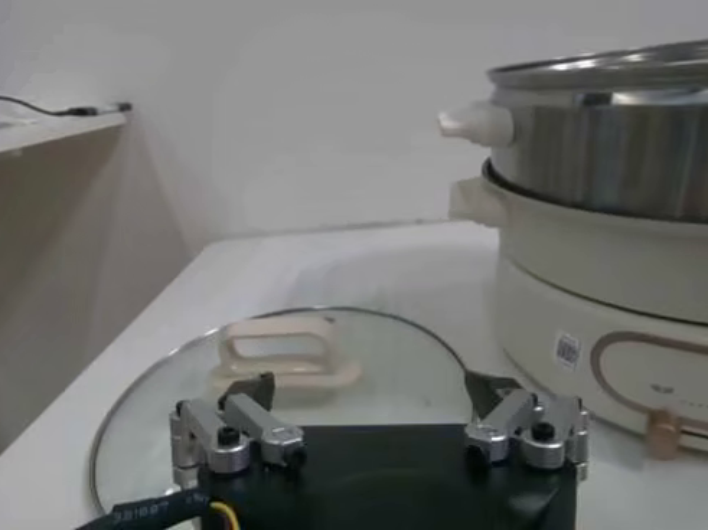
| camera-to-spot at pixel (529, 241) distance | 313 mm. |
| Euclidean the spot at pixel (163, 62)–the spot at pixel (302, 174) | 246 mm. |
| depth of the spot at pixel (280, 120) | 678 mm. |
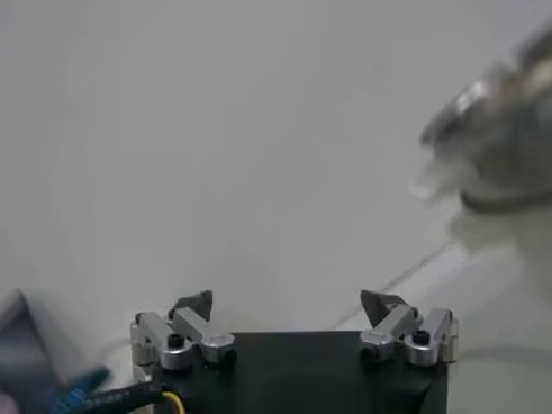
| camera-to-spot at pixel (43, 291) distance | 771 mm. |
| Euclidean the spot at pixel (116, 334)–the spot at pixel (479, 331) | 670 mm. |
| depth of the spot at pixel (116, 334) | 758 mm. |
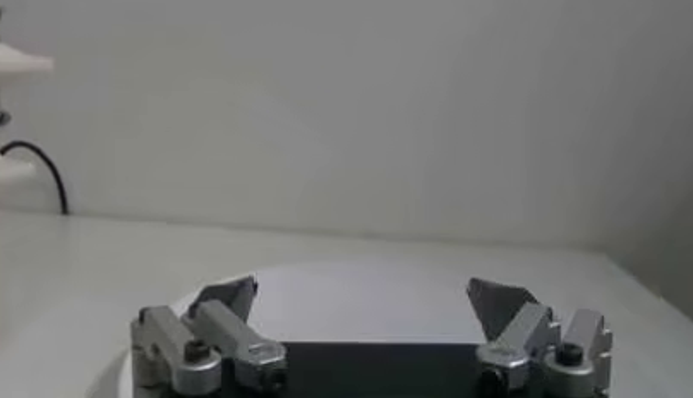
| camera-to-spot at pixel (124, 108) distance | 621 mm. |
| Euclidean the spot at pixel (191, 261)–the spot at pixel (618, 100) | 488 mm. |
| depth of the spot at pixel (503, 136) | 628 mm. |
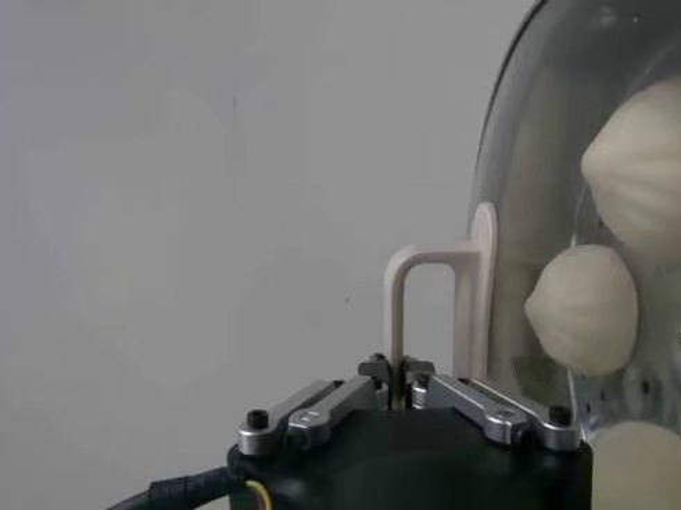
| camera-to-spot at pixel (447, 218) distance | 519 mm. |
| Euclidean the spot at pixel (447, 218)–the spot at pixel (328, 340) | 201 mm. |
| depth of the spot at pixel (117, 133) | 513 mm. |
